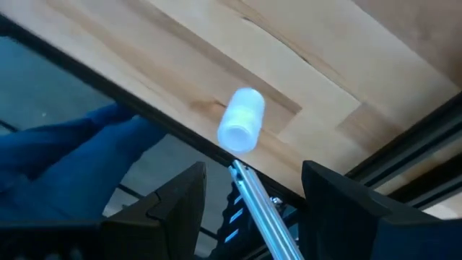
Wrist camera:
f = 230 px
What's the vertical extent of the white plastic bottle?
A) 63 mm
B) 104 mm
A) 63 mm
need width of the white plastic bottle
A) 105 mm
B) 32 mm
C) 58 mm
B) 32 mm
